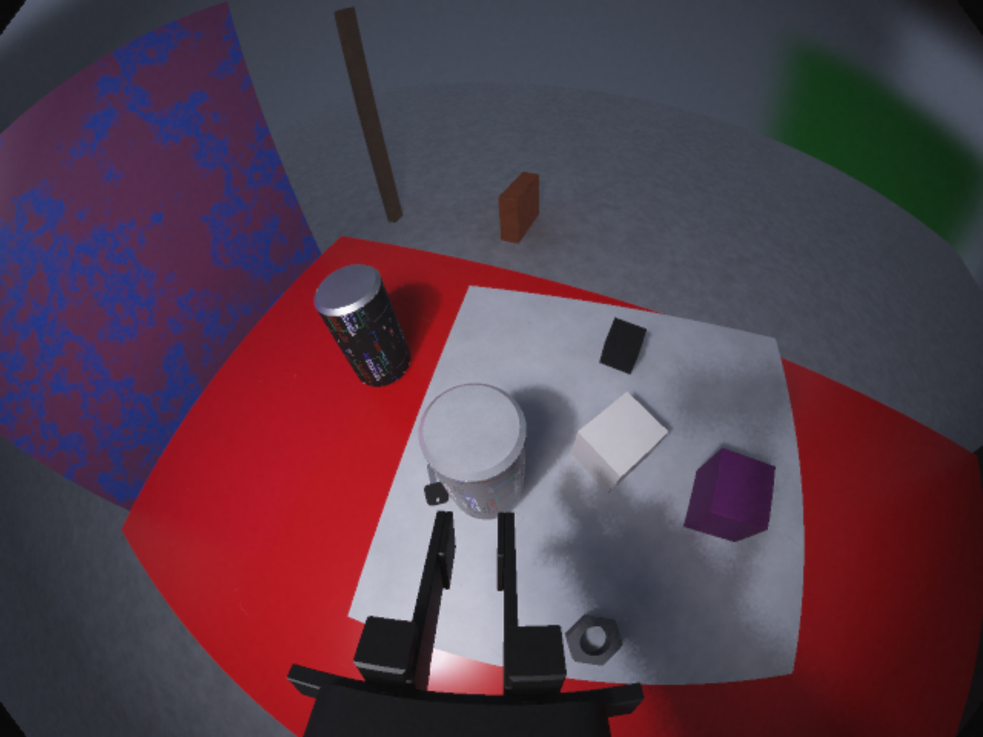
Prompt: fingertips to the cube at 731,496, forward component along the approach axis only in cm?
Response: 8.3

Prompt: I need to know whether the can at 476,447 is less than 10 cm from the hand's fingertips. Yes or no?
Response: yes

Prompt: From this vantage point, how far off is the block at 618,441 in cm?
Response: 28.1

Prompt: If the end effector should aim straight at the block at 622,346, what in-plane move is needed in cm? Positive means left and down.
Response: (-13.0, -1.9)

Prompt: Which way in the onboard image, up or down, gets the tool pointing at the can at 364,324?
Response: up

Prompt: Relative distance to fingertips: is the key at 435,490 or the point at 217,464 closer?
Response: key at 435,490

